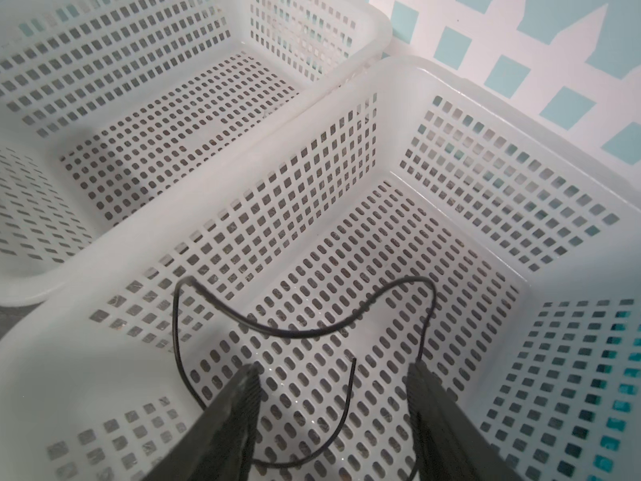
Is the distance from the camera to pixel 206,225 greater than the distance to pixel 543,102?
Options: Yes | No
No
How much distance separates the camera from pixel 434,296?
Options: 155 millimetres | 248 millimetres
248 millimetres
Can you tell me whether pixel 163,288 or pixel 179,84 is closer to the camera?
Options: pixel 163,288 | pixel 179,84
pixel 163,288
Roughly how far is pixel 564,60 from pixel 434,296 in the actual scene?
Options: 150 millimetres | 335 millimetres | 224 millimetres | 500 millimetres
224 millimetres
